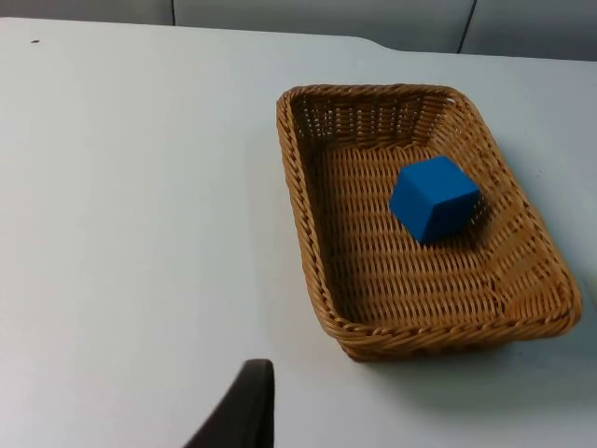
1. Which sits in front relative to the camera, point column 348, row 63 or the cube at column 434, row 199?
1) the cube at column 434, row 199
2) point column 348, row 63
1
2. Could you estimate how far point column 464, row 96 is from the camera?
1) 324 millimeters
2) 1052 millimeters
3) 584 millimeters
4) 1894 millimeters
3
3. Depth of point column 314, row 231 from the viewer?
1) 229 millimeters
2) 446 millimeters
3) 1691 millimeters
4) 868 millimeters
2
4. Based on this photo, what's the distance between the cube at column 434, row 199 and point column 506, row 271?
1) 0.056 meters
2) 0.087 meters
2
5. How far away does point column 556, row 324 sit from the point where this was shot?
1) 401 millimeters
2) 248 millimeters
1
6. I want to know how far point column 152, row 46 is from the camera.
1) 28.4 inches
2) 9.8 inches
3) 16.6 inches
1
